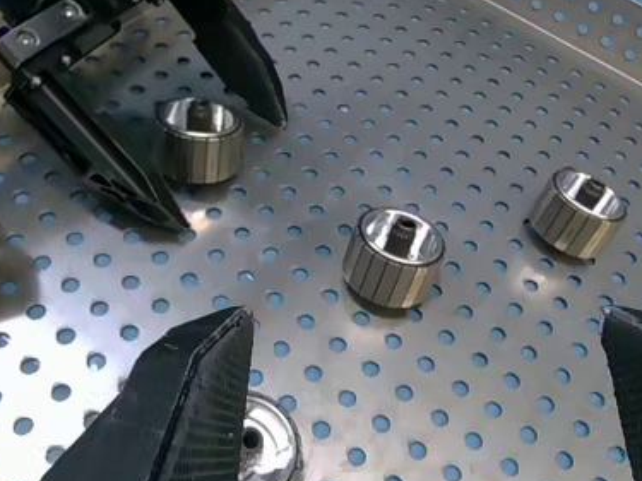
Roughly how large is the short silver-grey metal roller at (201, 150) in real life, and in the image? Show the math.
True span ≈ 3.4 cm
Edge pixels: (201, 100), (201, 184)
Apparent span = 184 - 100 = 84 px
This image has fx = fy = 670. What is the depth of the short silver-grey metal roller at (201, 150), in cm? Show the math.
Distance from the camera = focal length * true span / apparent span = 670 * 3.4 / 84 = 27.1 cm
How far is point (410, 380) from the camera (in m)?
0.245
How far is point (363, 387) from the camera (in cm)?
24.0
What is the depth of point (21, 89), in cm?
22.7
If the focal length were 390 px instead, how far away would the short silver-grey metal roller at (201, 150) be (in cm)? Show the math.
Distance from the camera = focal length * true span / apparent span = 390 * 3.4 / 84 = 15.8 cm
